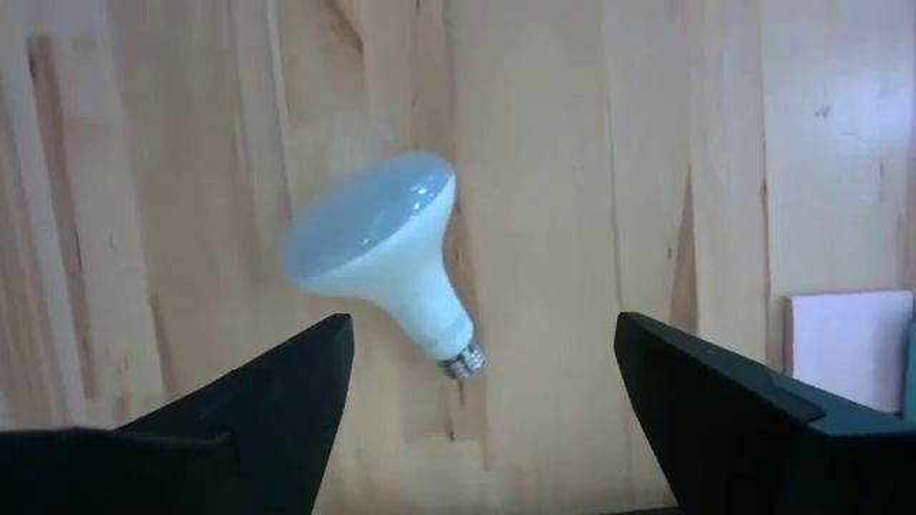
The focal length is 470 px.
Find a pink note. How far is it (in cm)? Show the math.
Location: (848, 348)
Edge pixels: (787, 346), (901, 352)
Apparent size = sqrt((901 - 787)**2 + (352 - 346)**2) = 114 px
Physical size ~ 7.2 cm
Depth = focal length * physical size / apparent size = 470 * 7.2 / 114 = 29.7 cm
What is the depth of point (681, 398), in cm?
8.4
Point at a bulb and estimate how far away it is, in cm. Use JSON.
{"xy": [381, 265], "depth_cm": 20.6}
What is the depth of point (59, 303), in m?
0.27
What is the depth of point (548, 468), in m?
0.29
